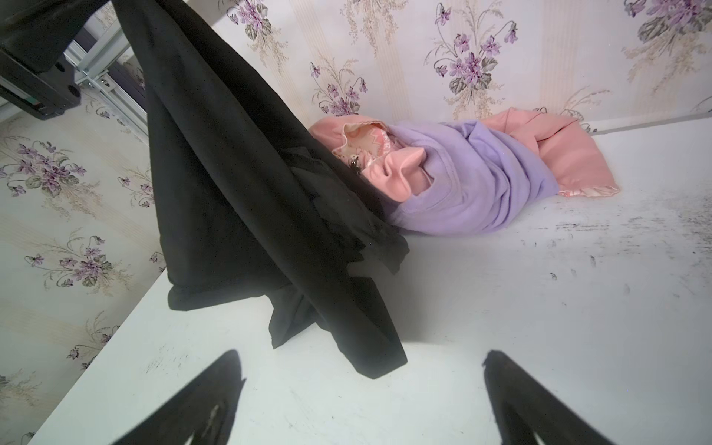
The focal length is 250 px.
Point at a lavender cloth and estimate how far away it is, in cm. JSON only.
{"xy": [490, 177], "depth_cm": 27.8}
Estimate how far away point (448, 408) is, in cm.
23.2
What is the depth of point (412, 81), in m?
0.426
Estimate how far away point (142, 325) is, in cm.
53.1
